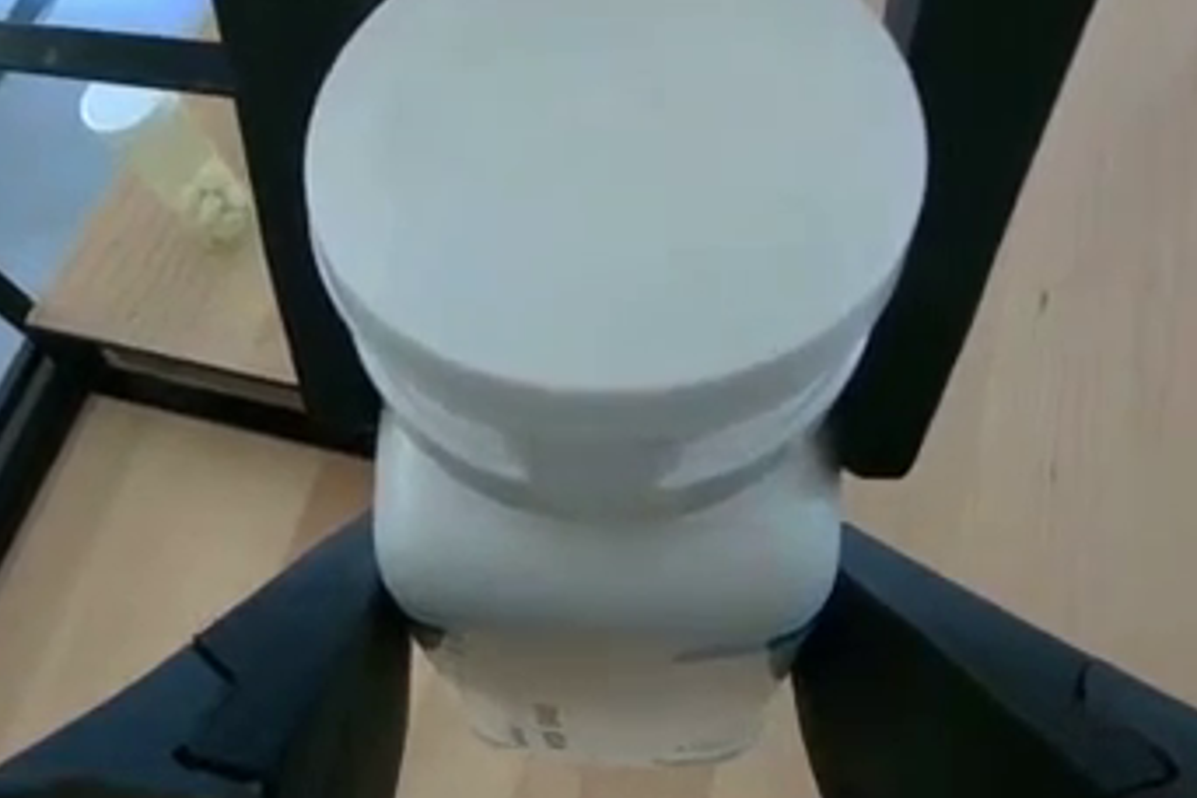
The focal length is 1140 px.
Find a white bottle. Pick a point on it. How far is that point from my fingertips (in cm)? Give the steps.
Where the fingertips would meet: at (609, 574), depth ≈ 11.0 cm
White bottle: at (610, 334), depth ≈ 6.4 cm
Forward = object depth - fingertip depth = 6.4 - 11.0 = -4.6 cm
Right of the fingertips ≈ -0.4 cm
Down from the fingertips ≈ -2.1 cm
Distance = sqrt(forward^2 + right^2 + down^2) = sqrt((-4.6)^2 + (-0.4)^2 + (-2.1)^2) = 5.1 cm
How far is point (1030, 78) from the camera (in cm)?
8.8
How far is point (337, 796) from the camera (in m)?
0.075
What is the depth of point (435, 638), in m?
0.094
